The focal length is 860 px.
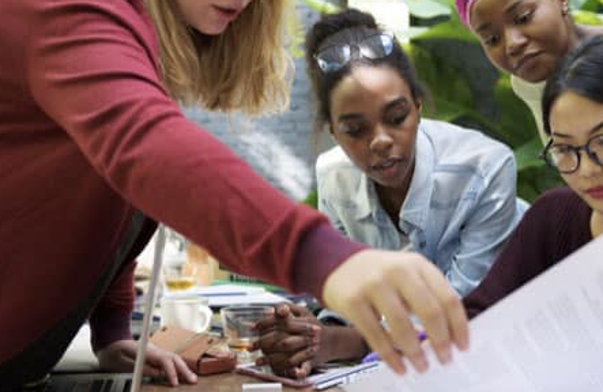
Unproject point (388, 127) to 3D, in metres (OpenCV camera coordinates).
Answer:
(0.21, -0.16, 2.05)

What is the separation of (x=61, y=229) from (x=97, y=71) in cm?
26

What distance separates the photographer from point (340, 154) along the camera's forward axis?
91.5 inches

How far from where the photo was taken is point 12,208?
3.40 feet

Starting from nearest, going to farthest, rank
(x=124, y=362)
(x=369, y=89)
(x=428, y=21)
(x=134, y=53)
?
(x=134, y=53) < (x=124, y=362) < (x=369, y=89) < (x=428, y=21)

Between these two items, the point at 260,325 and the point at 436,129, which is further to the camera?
the point at 436,129

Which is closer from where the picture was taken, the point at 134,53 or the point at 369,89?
the point at 134,53

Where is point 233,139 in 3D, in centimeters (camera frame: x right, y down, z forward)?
(-46, -38, 591)

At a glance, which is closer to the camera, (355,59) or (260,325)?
(260,325)

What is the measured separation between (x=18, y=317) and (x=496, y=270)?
2.92 feet

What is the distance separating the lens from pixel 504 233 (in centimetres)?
200

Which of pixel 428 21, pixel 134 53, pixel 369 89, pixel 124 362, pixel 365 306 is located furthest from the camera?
pixel 428 21

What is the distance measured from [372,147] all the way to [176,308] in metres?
0.61

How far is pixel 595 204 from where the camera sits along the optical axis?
1.50 meters

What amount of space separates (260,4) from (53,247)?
0.59 meters

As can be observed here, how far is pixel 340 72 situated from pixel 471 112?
10.5ft

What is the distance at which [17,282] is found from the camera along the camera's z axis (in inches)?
41.7

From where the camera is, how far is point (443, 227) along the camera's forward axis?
2069 mm

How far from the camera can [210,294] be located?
85.6 inches

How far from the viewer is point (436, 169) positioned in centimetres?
209

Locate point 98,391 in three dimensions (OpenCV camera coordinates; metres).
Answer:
(-0.28, 0.27, 1.22)

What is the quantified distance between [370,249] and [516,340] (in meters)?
0.15

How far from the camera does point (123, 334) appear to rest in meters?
1.47
